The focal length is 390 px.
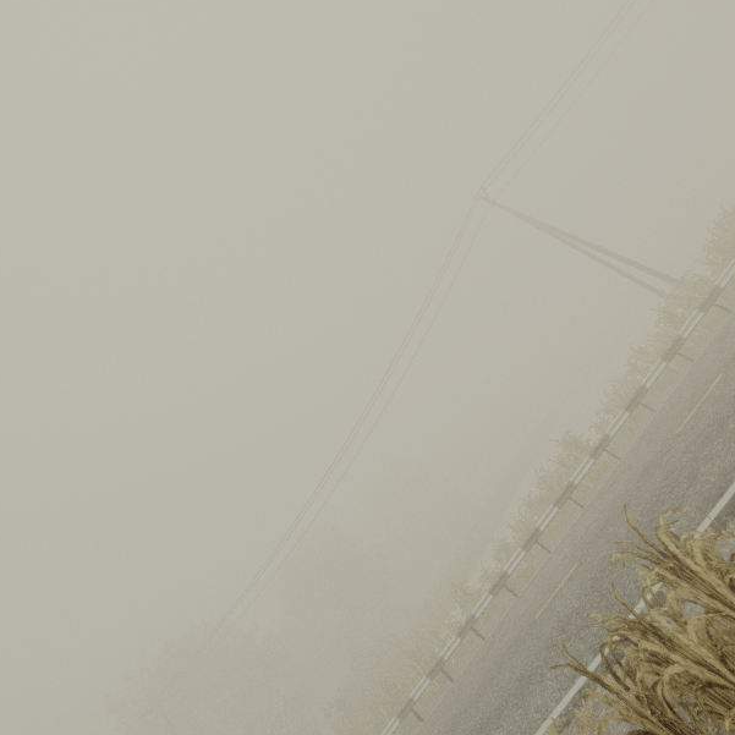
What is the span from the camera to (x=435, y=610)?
28.4m

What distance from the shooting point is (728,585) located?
3641 millimetres

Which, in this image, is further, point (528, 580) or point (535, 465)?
point (535, 465)

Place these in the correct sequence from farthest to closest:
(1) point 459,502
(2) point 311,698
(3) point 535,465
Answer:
(1) point 459,502, (3) point 535,465, (2) point 311,698

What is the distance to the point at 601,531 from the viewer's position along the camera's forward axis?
9.83 meters

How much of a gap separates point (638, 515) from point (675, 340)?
7440 millimetres

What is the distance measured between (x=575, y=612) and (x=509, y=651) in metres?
3.12

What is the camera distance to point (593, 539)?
9910mm

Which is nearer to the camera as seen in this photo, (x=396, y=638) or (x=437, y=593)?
(x=437, y=593)

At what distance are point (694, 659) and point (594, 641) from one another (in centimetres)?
429

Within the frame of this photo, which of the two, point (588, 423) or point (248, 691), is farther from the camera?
point (248, 691)

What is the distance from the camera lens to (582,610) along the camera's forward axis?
8.01 m

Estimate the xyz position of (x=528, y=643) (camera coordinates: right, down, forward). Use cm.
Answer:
(391, 666, 941)

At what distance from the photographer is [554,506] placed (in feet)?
44.9

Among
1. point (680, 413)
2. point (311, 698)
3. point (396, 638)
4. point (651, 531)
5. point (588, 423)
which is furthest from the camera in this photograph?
point (311, 698)
